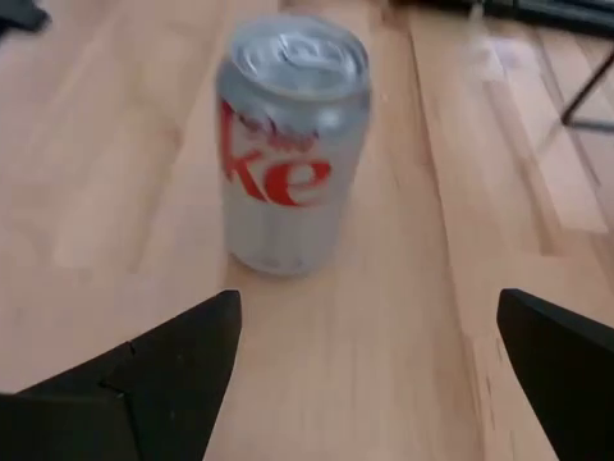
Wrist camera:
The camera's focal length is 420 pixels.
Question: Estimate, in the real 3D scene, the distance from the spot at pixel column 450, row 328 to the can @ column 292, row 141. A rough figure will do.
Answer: ~15 centimeters

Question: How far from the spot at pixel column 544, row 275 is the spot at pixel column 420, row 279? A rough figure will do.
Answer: ~9 centimeters

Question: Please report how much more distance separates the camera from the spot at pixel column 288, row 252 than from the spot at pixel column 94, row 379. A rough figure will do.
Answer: ~15 centimeters

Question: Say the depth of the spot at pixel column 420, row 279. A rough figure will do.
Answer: ~25 centimeters

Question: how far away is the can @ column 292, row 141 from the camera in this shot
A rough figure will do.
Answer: ~16 centimeters

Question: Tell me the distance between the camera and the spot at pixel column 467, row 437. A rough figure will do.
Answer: ~20 centimeters

